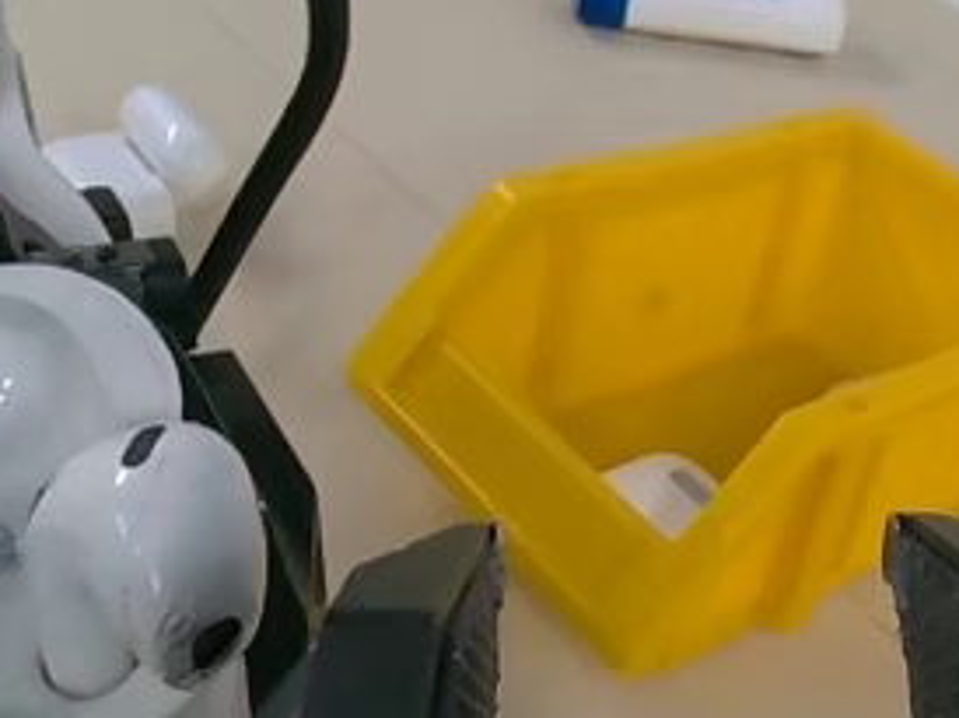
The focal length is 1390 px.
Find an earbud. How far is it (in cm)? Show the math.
Pixel: (141, 544)
Edges: (123, 437), (168, 685)
Apparent size = sqrt((168 - 123)**2 + (685 - 437)**2) = 252 px
Physical size ~ 1.8 cm
Distance from the camera = focal length * physical size / apparent size = 1390 * 1.8 / 252 = 9.9 cm
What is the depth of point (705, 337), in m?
0.432
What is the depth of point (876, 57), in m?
0.688
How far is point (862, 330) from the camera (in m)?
0.454
